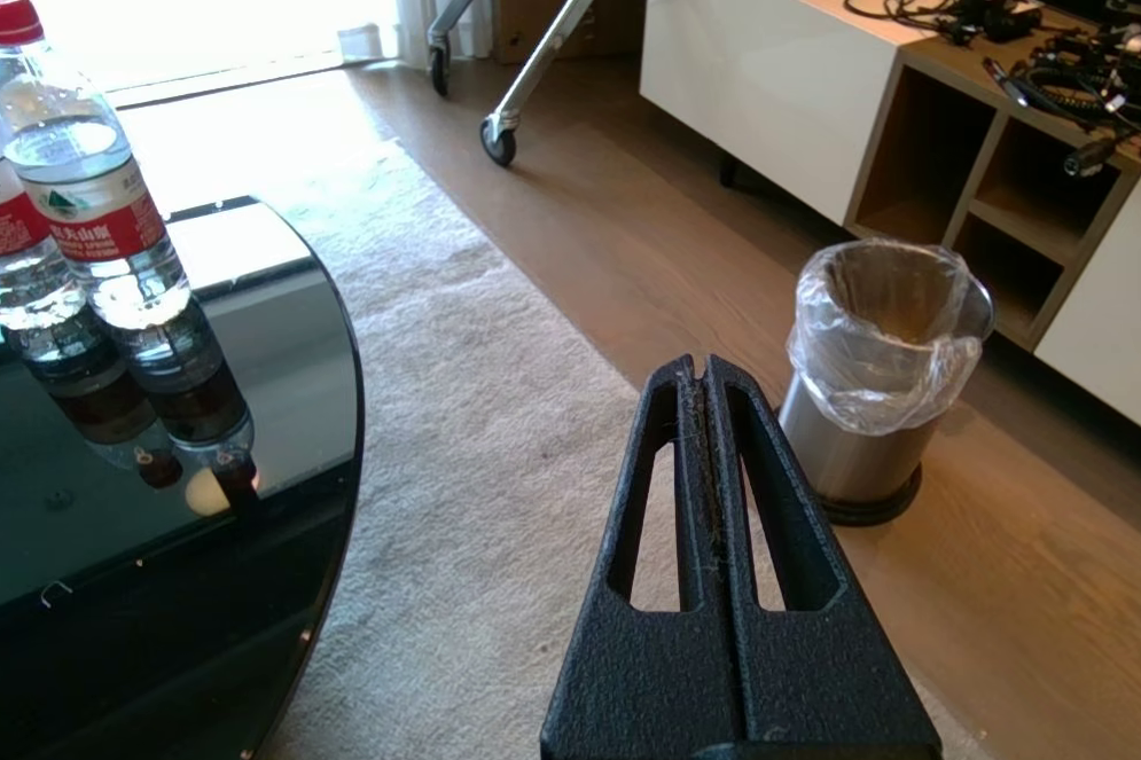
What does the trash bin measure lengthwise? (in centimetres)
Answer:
37.0 centimeters
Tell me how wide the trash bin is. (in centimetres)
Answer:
18.2 centimeters
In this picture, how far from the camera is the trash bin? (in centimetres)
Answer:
81.4 centimeters
